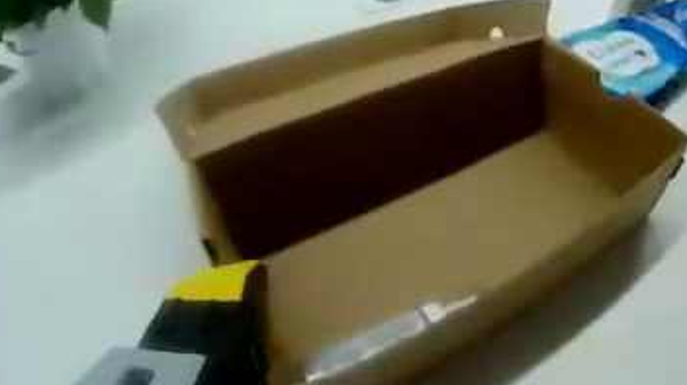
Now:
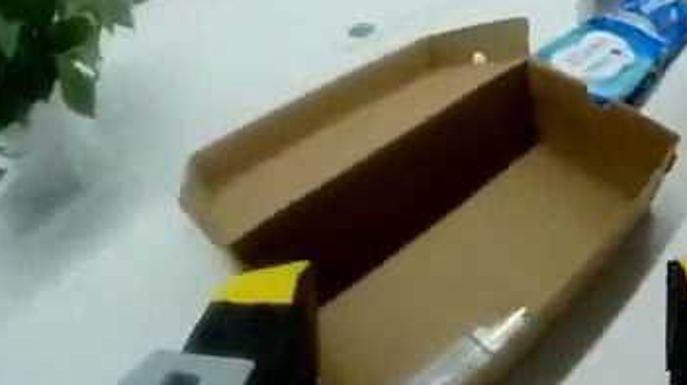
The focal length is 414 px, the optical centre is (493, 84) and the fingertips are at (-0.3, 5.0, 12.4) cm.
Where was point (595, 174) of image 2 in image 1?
[595, 169]
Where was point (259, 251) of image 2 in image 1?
[226, 172]
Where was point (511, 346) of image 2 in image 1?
[453, 326]
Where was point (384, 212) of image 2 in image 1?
[366, 165]
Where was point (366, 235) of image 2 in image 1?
[342, 188]
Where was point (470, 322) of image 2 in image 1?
[425, 296]
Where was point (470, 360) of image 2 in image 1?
[413, 334]
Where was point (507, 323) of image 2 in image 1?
[461, 303]
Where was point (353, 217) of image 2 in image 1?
[331, 163]
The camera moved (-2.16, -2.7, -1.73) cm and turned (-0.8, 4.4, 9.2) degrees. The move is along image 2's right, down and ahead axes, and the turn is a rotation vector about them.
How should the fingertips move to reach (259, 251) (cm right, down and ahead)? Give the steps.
Match in image 1: (226, 172)
Lens distortion: noticeable, but triangulation still works here
Corrected for the turn = (226, 172) rotated by (0.8, -4.4, -9.2) degrees = (198, 217)
Shift in x = 198 - 259 = -61 px
Pixels from centre = 198 - 493 = -295 px
Depth = (focal length * move right - pixels from centre * move ahead) / shift = (414 * (-2.16) - (-295) * (-1.73)) / (-61) = (-894.24 - 510.35) / (-61) = -1404.59 / (-61) = 23.0 cm
Right of the camera: about -15.8 cm
Down from the camera: about 11.3 cm
From the fingertips = (right, down, depth) - fingertips = (-15.8, 11.3, 23.0) - (-0.3, 5.0, 12.4) = (-15.5, 6.3, 10.6) cm
Would closing now pinch that exact spot? no
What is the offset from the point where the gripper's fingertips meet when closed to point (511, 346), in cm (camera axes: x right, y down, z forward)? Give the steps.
Match in image 1: (453, 326)
Lens distortion: noticeable, but triangulation still works here
Corrected for the turn = (453, 326) rotated by (0.8, -4.4, -9.2) degrees = (460, 326)
Shift in x = 460 - 511 = -51 px
Pixels from centre = 460 - 493 = -33 px
Depth = (focal length * move right - pixels from centre * move ahead) / shift = (414 * (-2.16) - (-33) * (-1.73)) / (-51) = (-894.24 - 57.09) / (-51) = -951.33 / (-51) = 18.7 cm
Right of the camera: about 1.0 cm
Down from the camera: about 13.9 cm
From the fingertips = (right, down, depth) - fingertips = (1.0, 13.9, 18.7) - (-0.3, 5.0, 12.4) = (1.3, 8.9, 6.3) cm
Would closing now pinch that exact spot? no
